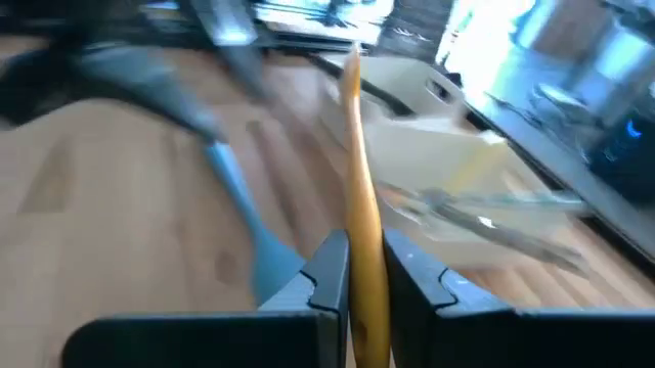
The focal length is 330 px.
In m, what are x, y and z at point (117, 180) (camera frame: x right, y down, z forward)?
(-0.214, -0.004, 0.324)

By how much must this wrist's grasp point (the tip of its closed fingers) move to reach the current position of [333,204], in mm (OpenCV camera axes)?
(-12, 5, 259)

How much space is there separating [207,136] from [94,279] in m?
0.156

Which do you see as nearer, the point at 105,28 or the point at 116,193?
the point at 105,28

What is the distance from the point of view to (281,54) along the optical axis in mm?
634

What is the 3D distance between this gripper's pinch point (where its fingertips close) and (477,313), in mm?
64

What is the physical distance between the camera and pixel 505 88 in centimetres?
313.5

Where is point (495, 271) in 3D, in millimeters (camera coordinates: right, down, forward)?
(171, 92, 349)

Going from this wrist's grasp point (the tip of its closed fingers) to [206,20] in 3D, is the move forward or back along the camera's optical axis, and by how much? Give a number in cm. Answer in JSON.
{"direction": "forward", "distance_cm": 4.8}

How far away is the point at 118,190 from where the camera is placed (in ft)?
1.033

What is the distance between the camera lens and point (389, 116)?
51.0 cm

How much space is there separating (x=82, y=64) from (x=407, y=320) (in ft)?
0.614

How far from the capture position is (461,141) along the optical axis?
0.390m

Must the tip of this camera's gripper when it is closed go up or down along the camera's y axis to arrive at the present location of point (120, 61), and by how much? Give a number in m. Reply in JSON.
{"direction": "up", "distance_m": 0.084}

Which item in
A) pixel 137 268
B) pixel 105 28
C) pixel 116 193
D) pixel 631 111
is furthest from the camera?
pixel 631 111

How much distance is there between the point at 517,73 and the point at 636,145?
1.481 meters

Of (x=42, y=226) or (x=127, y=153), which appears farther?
(x=127, y=153)

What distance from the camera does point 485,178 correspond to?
1.197 ft

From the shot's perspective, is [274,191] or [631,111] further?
[631,111]

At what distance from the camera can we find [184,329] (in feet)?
0.114

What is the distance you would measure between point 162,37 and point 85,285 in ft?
1.451

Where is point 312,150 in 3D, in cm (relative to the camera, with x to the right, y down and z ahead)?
(-2.8, -4.3, 43.3)

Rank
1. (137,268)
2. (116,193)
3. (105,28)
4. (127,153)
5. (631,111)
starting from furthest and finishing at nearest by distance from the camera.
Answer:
(631,111)
(127,153)
(116,193)
(137,268)
(105,28)

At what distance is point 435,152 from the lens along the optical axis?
394 millimetres

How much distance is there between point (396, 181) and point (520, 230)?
0.137 m

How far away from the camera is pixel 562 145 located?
8.823ft

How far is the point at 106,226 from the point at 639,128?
120.64 inches
